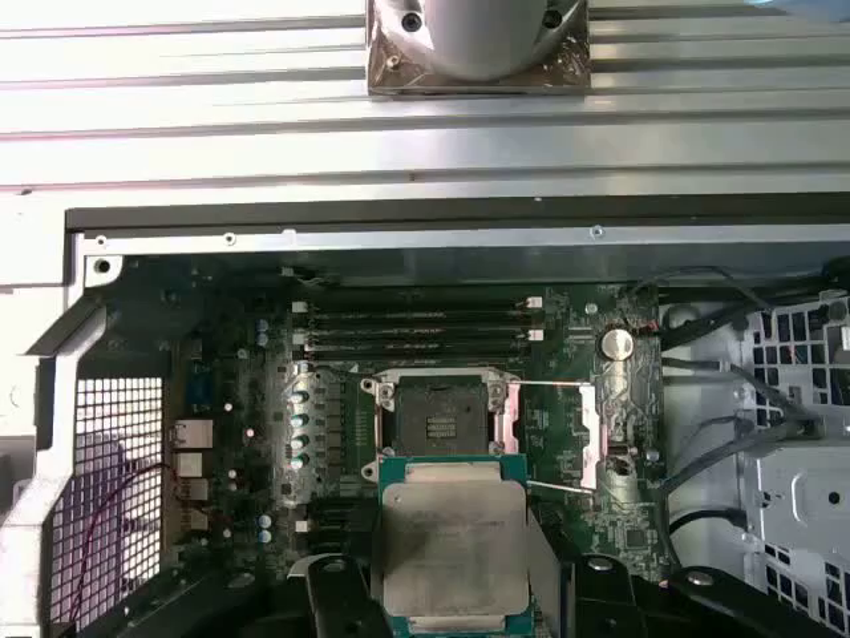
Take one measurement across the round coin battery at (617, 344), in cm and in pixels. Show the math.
Physical span: about 2.2 cm
Edges: (600, 344), (634, 344)
Span in pixels = 634 - 600 = 34 px
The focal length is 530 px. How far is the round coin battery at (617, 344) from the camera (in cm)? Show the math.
Depth = focal length * physical span / span in pixels = 530 * 2.2 / 34 = 34.3 cm
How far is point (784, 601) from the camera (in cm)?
31.6
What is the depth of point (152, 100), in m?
0.383
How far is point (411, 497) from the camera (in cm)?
15.9
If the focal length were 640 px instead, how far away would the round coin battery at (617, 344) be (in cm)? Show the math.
Depth = focal length * physical span / span in pixels = 640 * 2.2 / 34 = 41.4 cm
